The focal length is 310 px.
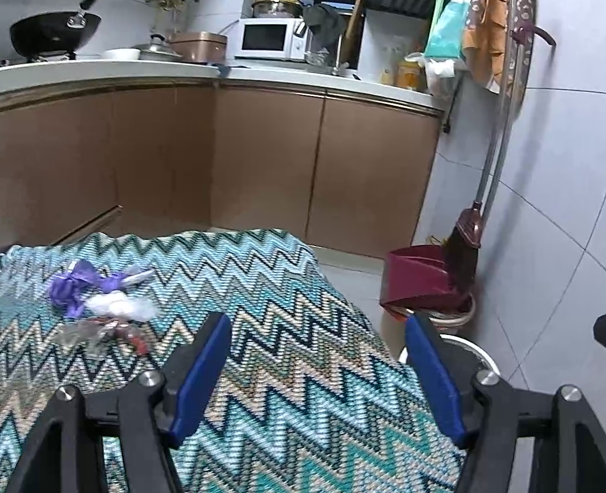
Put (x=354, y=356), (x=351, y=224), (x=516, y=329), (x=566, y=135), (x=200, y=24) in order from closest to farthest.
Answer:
1. (x=354, y=356)
2. (x=566, y=135)
3. (x=516, y=329)
4. (x=351, y=224)
5. (x=200, y=24)

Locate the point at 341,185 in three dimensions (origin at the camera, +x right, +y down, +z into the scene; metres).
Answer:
(0.150, -0.241, 1.211)

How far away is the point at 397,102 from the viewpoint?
1018 mm

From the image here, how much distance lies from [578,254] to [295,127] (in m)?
1.02

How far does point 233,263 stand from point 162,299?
13.7cm

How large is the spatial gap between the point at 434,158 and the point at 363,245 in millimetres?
472

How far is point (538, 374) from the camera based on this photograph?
45.5 centimetres

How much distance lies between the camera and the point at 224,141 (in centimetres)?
121.3

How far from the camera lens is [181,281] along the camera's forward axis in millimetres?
432

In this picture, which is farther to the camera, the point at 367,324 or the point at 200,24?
the point at 200,24

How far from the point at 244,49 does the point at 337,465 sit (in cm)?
183.8

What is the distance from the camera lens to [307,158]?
118.6cm

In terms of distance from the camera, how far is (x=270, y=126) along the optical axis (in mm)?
1153

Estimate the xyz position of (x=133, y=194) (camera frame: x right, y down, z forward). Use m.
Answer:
(-0.488, -0.142, 0.793)

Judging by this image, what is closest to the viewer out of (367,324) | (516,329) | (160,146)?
(367,324)

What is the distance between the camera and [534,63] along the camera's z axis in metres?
0.56

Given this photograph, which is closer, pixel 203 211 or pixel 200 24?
pixel 203 211

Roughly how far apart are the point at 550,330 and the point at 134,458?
675mm

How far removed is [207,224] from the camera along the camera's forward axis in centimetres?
137.3

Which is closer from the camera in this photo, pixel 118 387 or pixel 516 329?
pixel 118 387

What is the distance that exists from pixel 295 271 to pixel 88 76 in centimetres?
61.0

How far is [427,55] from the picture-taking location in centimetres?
77.3

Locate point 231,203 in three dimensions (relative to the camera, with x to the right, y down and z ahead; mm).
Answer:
(-316, -187, 1342)
